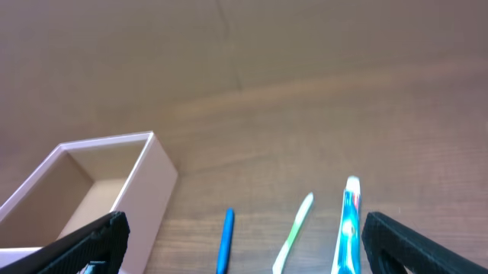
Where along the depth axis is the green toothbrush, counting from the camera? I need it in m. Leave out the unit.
0.345
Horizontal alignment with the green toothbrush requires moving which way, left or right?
right
